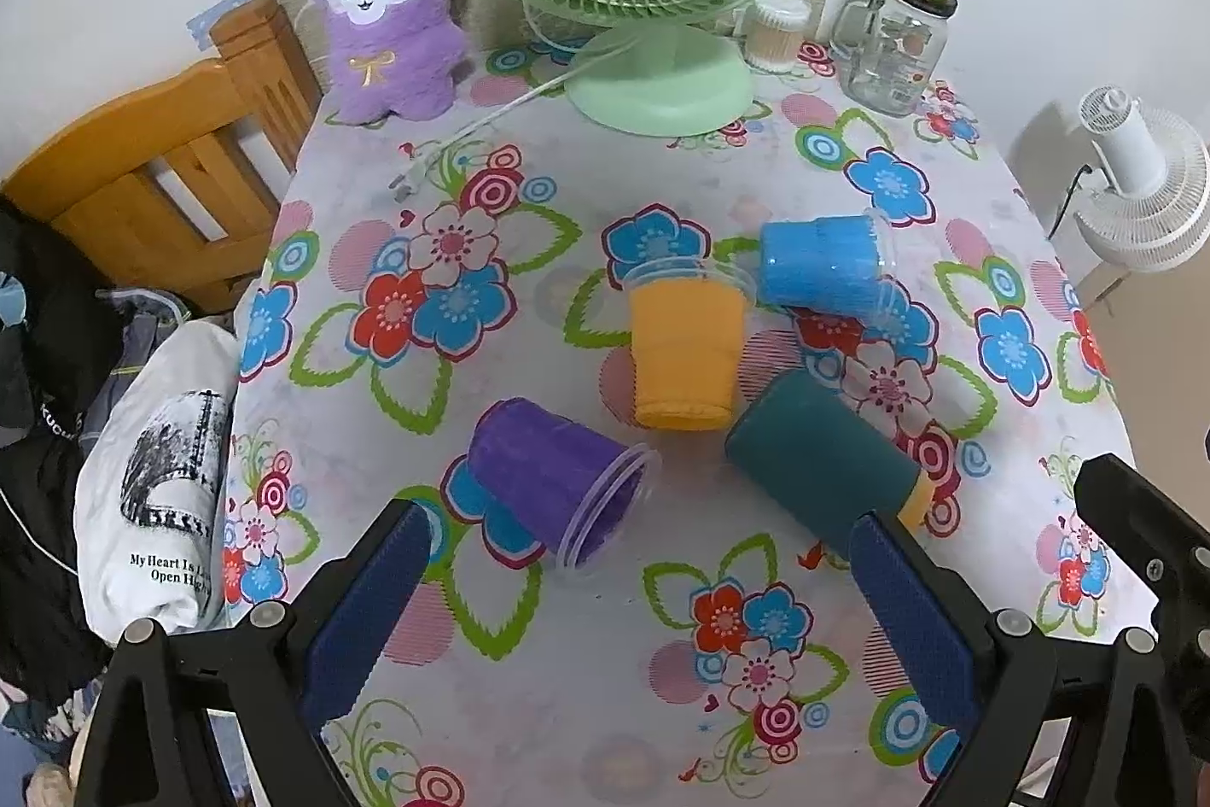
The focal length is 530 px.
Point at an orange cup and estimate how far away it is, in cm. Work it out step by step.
Location: (690, 305)
Endpoints: (631, 344), (743, 344)
Span in the image = 743 − 631 = 112 px
Physical span ≈ 6.0 cm
Distance = focal length × physical span ÷ span in the image = 530 × 6.0 ÷ 112 = 28.4 cm
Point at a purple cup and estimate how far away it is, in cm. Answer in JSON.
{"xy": [567, 482], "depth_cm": 22.7}
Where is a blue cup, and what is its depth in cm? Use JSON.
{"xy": [828, 266], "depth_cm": 29.4}
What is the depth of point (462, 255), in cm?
35.8
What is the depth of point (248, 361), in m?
0.319
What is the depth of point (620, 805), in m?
0.212
